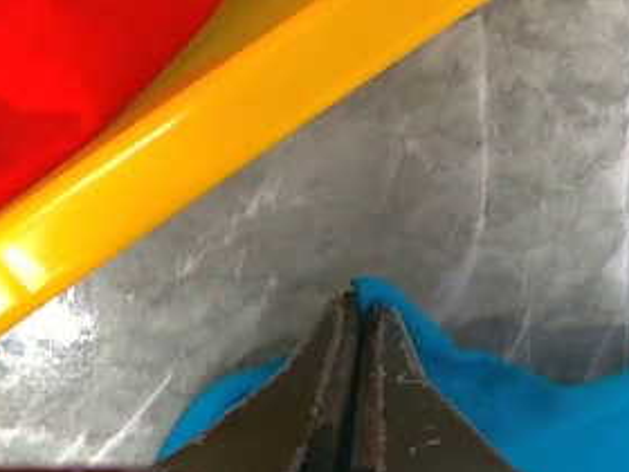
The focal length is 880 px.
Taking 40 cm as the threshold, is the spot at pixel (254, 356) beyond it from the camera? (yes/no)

No.

